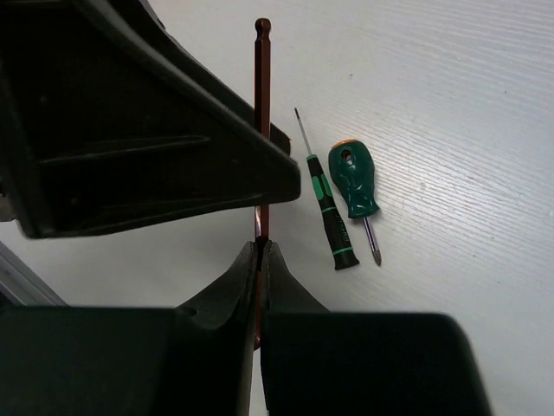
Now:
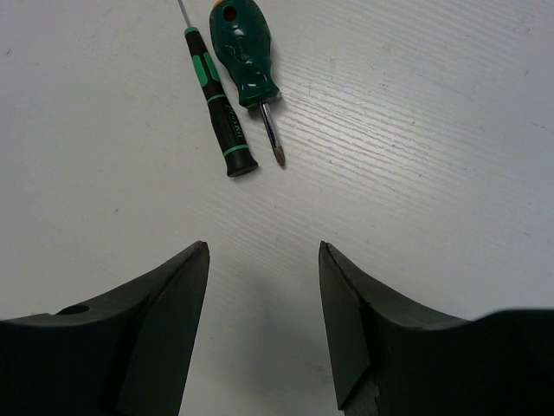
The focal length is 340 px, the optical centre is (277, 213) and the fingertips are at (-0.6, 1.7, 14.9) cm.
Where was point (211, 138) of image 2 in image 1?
[323, 238]
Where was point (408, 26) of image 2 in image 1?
[490, 161]
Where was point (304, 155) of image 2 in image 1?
[397, 256]
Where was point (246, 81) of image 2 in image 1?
[355, 202]
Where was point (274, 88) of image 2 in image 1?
[376, 208]
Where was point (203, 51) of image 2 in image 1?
[320, 173]
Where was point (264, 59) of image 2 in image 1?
[369, 186]
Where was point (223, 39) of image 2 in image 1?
[339, 170]
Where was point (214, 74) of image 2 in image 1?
[328, 190]
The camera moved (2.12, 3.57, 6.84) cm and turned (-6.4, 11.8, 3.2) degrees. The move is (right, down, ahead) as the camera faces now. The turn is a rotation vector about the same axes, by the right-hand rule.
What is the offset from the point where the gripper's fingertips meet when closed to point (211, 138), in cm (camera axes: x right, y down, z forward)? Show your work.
Match in image 1: (323, 238)
Lens distortion: small
With the camera's turn undone = (323, 238) rotated by (6.4, -11.8, -3.2) degrees = (253, 199)
Shift in y = 199 − 138 = 61 px
Pixels from centre = 199 − 213 = -14 px
Depth = (focal length × move down − pixels from centre × move ahead) / shift = (340 × 3.57 − (-14) × 6.84) / 61 = (1213.8 − (-95.76)) / 61 = 1309.56 / 61 = 21.5 cm
Right of the camera = (x − centre x) × depth / focal length = (211 − 277) × 21.5 / 340 = -4.2 cm
Down from the camera = (y − centre y) × depth / focal length = (138 − 213) × 21.5 / 340 = -4.7 cm
From the fingertips = (right, down, depth) − fingertips = (-4.2, -4.7, 21.5) − (-0.6, 1.7, 14.9) = (-3.6, -6.4, 6.6) cm
If I closed now, would that point be between the fingertips? no
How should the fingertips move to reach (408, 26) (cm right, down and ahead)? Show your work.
Match in image 1: (490, 161)
Lens distortion: small
With the camera's turn undone = (490, 161) rotated by (6.4, -11.8, -3.2) degrees = (402, 119)
Shift in y = 119 − 26 = 93 px
Pixels from centre = 119 − 213 = -94 px
Depth = (focal length × move down − pixels from centre × move ahead) / shift = (340 × 3.57 − (-94) × 6.84) / 93 = (1213.8 − (-642.96)) / 93 = 1856.76 / 93 = 20.0 cm
Right of the camera ≈ 7.8 cm
Down from the camera ≈ -11.2 cm
From the fingertips = (right, down, depth) − fingertips = (7.8, -11.2, 20.0) − (-0.6, 1.7, 14.9) = (8.4, -12.9, 5.1) cm
If I closed now, would that point be between the fingertips? no
